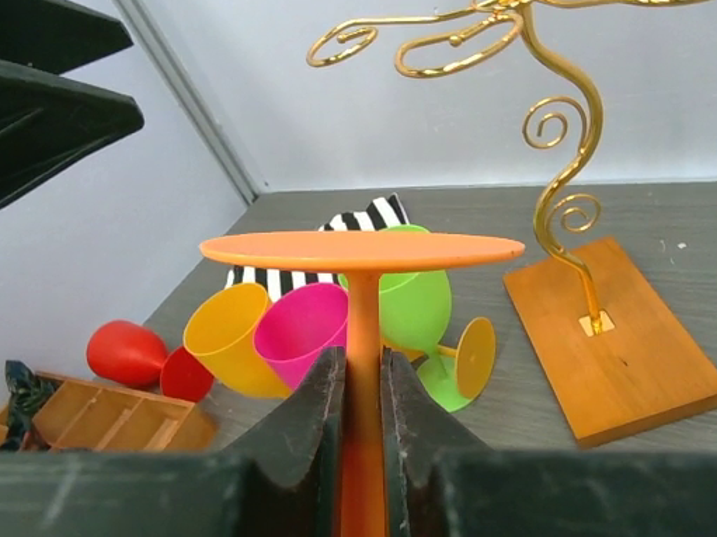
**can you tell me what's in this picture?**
a dark gripper is holding an orange stemmed object upside down over a grey surface, with colorful plastic goblets lying behind it and a curly gold stand on a wooden base to the right.

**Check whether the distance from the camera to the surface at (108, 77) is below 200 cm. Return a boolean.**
true

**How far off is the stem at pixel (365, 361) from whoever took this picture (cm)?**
13.1

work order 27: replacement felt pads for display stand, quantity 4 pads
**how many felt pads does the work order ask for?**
it asks for 4 pads.

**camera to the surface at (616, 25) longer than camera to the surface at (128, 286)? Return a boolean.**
false

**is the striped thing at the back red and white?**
no, it's black and white

